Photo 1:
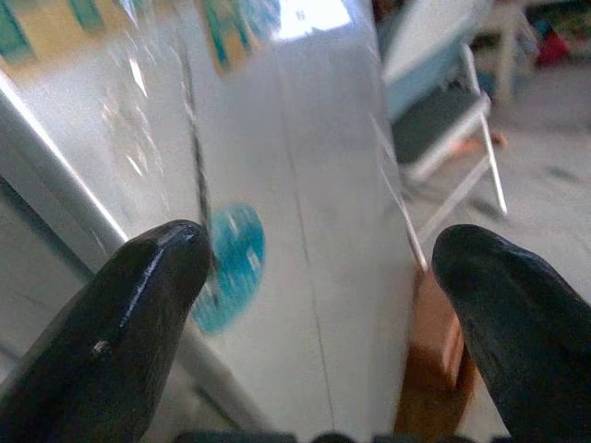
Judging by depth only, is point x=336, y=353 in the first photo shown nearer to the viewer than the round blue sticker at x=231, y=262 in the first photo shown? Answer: no
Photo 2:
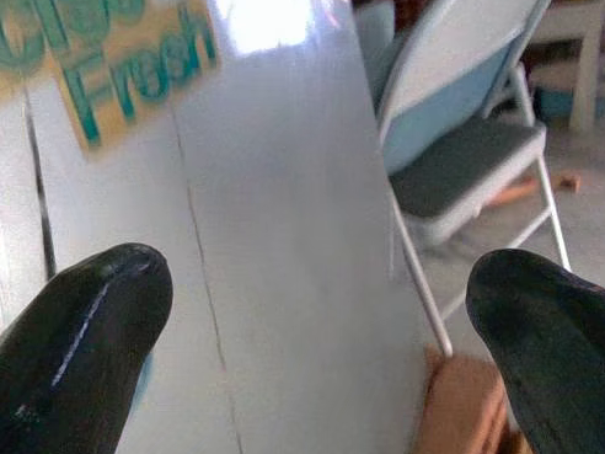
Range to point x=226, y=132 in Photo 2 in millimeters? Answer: 311 millimeters
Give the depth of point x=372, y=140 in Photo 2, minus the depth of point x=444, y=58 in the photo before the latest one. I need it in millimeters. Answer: -374 millimeters
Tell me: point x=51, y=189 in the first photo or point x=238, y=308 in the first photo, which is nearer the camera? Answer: point x=51, y=189 in the first photo
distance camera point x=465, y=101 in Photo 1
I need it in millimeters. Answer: 912 millimeters
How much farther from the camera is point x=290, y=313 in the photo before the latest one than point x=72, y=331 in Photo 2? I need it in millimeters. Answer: 224 millimeters
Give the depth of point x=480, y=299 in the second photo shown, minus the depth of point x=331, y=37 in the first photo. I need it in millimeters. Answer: -241 millimeters
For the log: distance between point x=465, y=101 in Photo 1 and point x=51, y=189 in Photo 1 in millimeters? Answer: 966 millimeters
